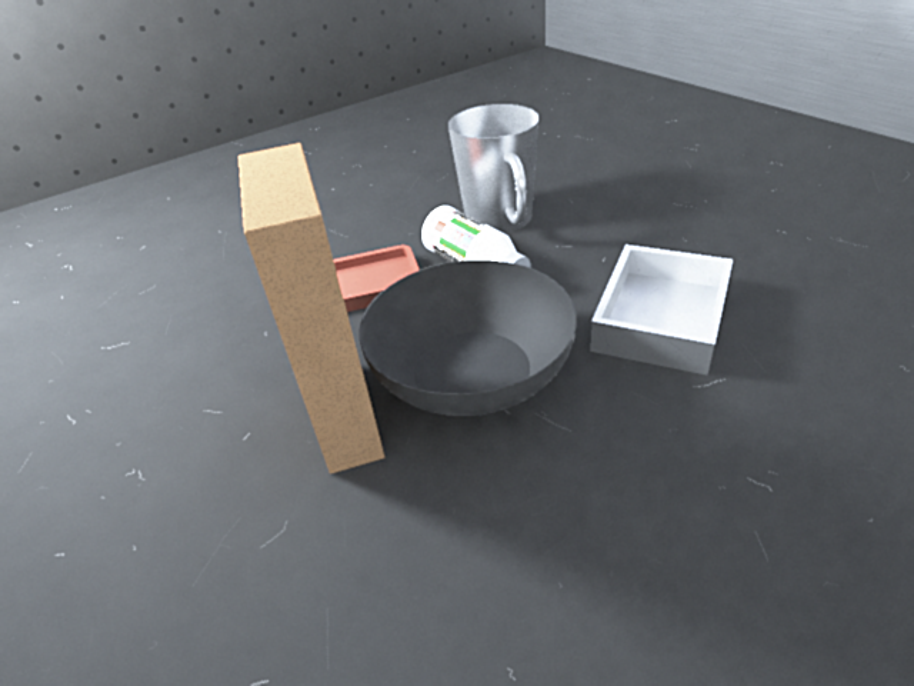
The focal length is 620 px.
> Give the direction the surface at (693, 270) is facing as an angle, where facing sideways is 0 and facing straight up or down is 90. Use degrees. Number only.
0
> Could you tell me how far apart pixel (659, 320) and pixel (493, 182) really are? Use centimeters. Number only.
23
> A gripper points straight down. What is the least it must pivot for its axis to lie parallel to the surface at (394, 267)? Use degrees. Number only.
90
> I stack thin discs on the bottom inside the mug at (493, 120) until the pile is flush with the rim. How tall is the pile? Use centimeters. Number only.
11
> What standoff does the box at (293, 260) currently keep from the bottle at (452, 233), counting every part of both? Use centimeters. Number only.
15
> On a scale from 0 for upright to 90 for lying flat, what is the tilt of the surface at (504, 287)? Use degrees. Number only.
27
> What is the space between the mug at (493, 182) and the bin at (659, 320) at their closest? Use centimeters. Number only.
11
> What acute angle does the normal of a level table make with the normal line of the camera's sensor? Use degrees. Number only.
50
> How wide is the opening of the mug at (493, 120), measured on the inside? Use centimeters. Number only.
9
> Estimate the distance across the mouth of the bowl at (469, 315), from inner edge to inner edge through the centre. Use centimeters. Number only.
17
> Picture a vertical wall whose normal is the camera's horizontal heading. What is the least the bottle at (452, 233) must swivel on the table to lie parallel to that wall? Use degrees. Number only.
51
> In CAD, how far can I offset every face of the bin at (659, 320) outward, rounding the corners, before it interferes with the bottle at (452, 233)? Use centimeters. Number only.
8
